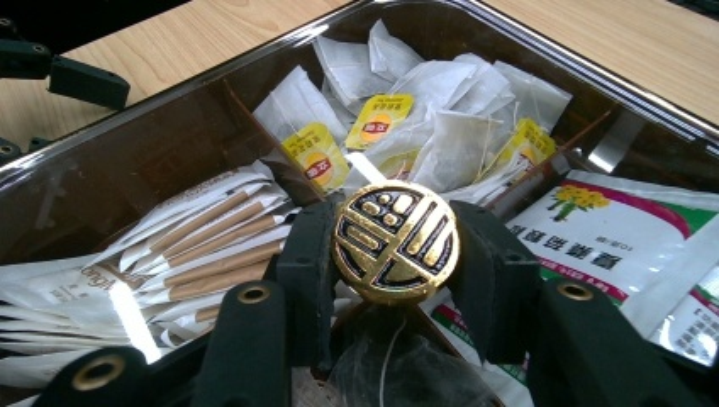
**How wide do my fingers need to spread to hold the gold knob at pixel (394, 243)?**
2.8 cm

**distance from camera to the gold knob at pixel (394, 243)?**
8.0 cm

